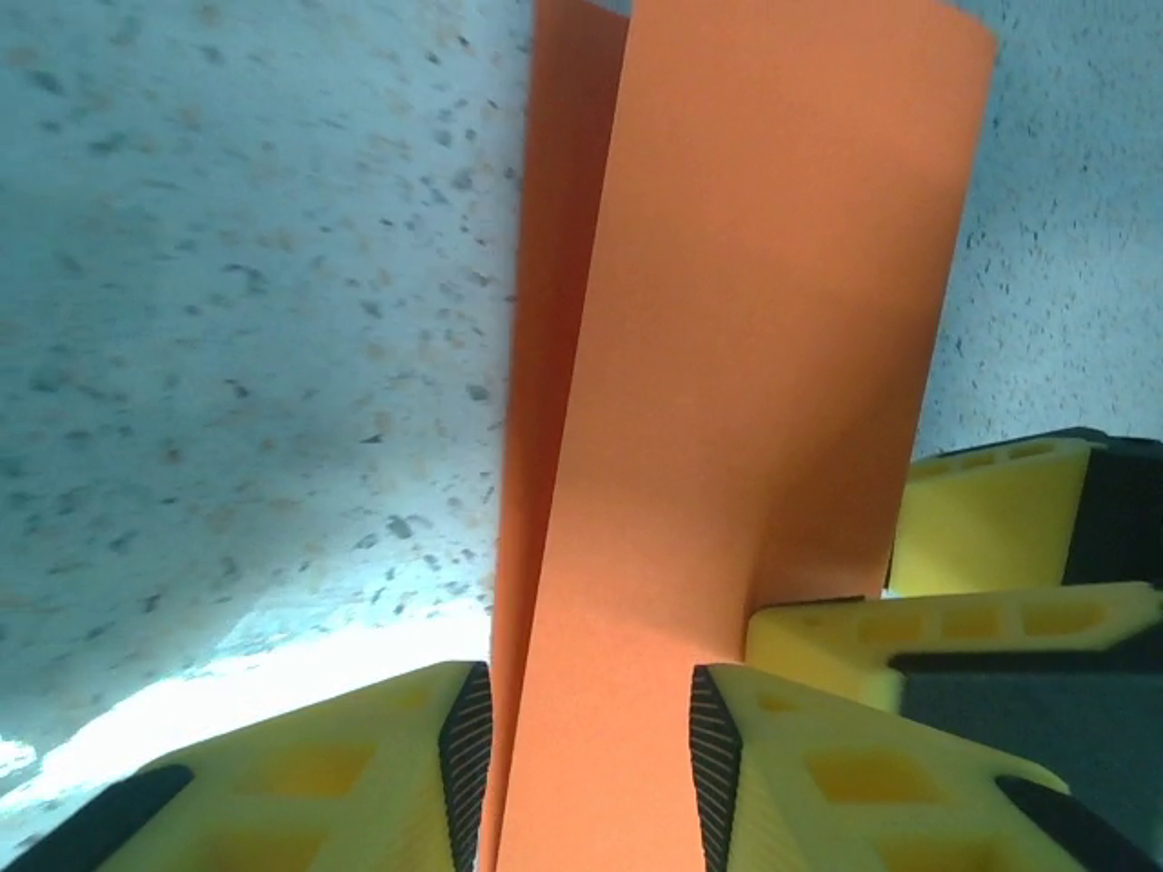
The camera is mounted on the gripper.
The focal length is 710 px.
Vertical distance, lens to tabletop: 109 millimetres
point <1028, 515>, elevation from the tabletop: 46 millimetres
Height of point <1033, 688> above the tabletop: 79 millimetres
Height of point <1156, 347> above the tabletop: 0 millimetres
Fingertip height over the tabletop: 43 millimetres
